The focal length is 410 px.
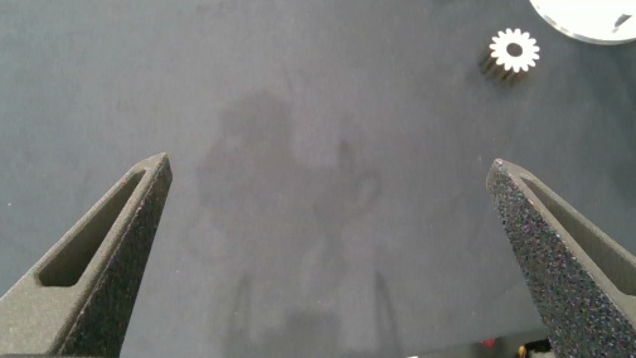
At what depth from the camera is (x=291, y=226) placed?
1.113 feet

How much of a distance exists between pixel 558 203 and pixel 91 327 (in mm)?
107

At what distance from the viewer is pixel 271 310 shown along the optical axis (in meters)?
0.321

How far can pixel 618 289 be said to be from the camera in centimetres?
8.8

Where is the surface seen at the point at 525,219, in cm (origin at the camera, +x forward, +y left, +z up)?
(10.7, -5.3, -1.1)

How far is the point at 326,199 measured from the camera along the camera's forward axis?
347 mm

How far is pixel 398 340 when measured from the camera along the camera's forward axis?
12.60 inches

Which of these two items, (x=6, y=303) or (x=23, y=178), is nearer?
(x=6, y=303)

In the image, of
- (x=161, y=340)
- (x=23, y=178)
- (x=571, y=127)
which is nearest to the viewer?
(x=161, y=340)

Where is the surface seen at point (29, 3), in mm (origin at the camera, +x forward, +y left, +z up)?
(381, 282, 172)

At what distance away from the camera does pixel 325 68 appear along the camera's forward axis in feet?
1.240

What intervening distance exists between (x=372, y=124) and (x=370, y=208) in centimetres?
7.6

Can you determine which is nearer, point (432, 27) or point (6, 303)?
point (6, 303)

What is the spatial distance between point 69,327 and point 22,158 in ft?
1.157

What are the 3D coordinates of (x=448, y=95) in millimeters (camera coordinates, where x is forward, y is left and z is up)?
(376, -117, 76)

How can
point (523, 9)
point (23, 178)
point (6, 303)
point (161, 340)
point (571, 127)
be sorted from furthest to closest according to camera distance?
point (523, 9), point (571, 127), point (23, 178), point (161, 340), point (6, 303)

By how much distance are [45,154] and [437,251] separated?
1.133 feet

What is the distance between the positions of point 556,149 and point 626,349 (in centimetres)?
33.5

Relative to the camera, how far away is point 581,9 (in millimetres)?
398

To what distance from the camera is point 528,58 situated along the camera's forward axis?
1.181 ft

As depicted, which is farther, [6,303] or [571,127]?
[571,127]

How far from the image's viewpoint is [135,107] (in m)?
0.359

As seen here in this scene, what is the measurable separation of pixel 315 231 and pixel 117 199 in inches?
9.83
